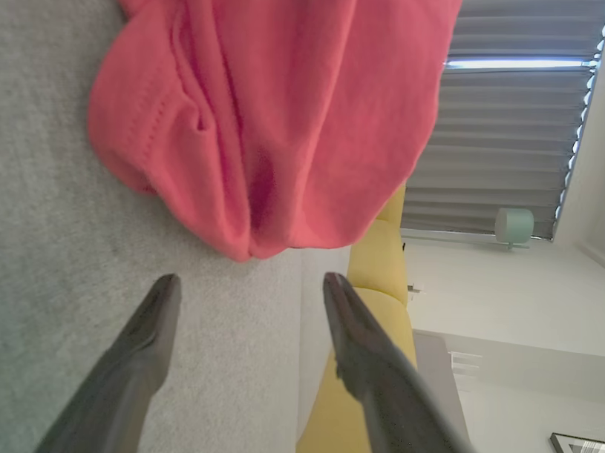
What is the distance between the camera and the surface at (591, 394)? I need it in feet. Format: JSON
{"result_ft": 6.4}
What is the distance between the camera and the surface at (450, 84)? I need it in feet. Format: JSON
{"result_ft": 11.0}
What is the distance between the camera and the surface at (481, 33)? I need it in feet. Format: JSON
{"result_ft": 10.6}
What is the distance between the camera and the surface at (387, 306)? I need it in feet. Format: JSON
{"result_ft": 5.4}
